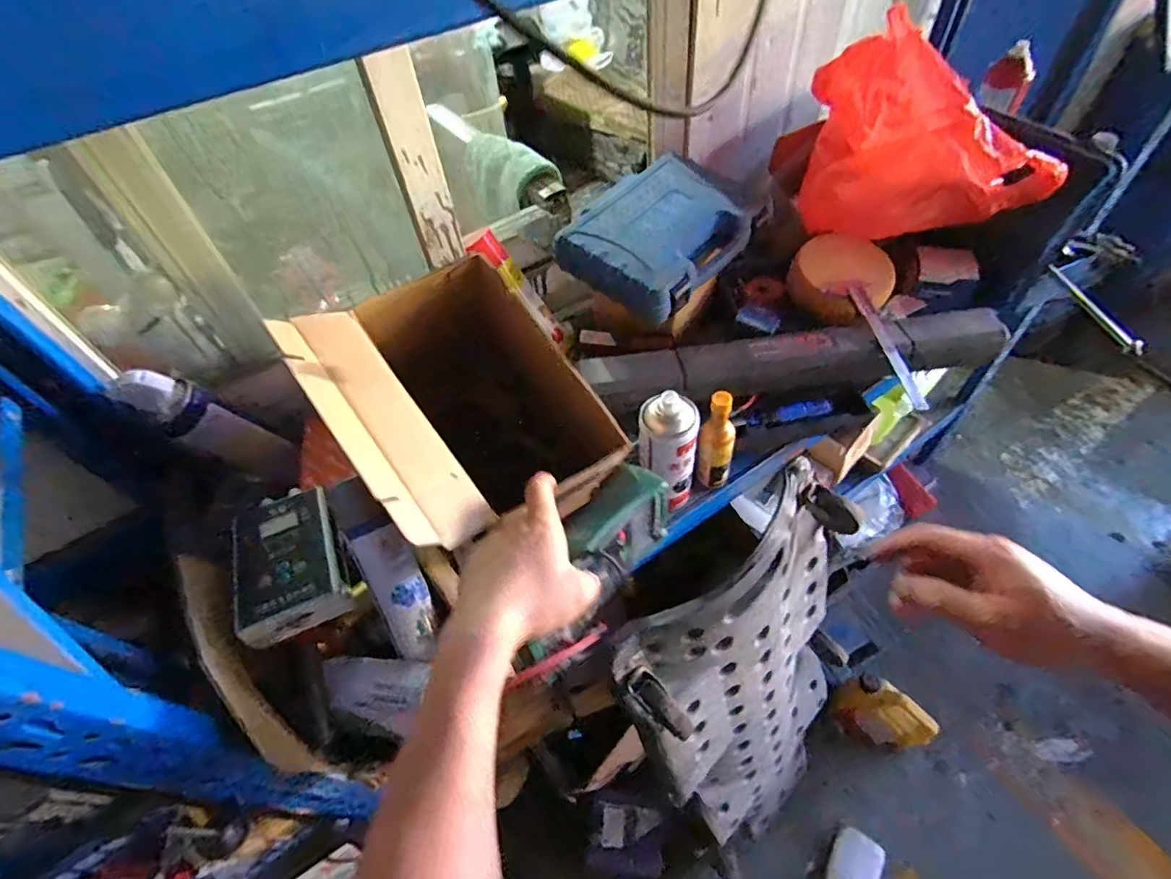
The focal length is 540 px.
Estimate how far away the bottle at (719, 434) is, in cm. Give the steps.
Endpoints: (723, 390), (710, 489)
Physical size ≈ 12.3 cm
Size in the image = √((723 − 710)² + (489 − 390)²) = 100 px
Distance from the camera = focal length × physical size ÷ size in the image = 540 × 12.3 ÷ 100 = 66.4 cm
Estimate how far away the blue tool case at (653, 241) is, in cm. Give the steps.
Endpoints: (595, 291), (718, 176)
Physical size ≈ 23.8 cm
Size in the image = √((718 − 595)² + (291 − 176)²) = 168 px
Distance from the camera = focal length × physical size ÷ size in the image = 540 × 23.8 ÷ 168 = 76.5 cm
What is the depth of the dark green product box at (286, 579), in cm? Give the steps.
Endpoints: (262, 501), (301, 634)
Physical size ≈ 14.0 cm
Size in the image = √((301 − 262)² + (634 − 501)²) = 139 px
Distance from the camera = focal length × physical size ÷ size in the image = 540 × 14.0 ÷ 139 = 54.4 cm
